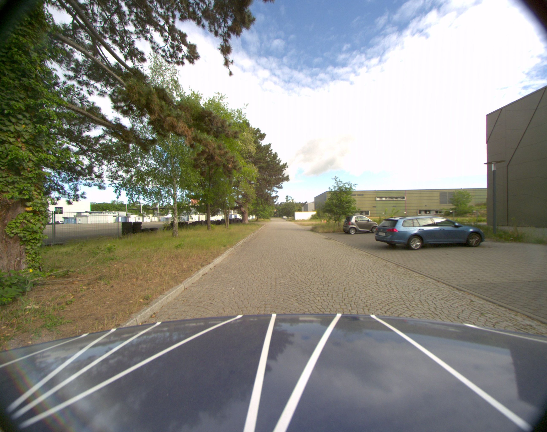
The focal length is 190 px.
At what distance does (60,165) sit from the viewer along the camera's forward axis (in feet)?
11.2

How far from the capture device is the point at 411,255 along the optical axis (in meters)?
8.00

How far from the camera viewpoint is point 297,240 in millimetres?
13273

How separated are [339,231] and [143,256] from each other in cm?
1566

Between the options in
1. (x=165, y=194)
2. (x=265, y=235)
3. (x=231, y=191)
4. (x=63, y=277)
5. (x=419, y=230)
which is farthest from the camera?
(x=231, y=191)

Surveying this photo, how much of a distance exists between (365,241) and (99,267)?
1294 centimetres

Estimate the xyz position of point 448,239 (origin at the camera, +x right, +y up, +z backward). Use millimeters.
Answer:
(7516, -923, -8295)

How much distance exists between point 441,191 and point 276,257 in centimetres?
8778

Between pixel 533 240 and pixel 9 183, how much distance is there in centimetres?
1685

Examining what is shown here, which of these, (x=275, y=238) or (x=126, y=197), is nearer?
(x=126, y=197)

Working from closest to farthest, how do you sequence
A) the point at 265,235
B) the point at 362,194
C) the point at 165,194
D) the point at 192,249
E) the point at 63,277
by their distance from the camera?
the point at 63,277 < the point at 192,249 < the point at 165,194 < the point at 265,235 < the point at 362,194

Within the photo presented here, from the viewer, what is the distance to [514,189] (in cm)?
1526

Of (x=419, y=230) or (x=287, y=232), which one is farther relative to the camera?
(x=287, y=232)

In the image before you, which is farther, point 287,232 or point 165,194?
point 287,232

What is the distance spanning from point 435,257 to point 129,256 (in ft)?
37.6

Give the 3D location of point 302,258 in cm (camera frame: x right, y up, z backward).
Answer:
(110, -159, -756)

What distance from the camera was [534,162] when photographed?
14013 millimetres

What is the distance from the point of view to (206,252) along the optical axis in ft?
24.9

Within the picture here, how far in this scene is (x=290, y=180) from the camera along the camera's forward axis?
32.9 m

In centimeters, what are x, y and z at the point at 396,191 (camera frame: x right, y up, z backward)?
(4477, 982, -7035)

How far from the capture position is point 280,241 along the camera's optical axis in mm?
12797

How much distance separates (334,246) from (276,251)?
338 cm

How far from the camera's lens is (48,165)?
11.2 feet
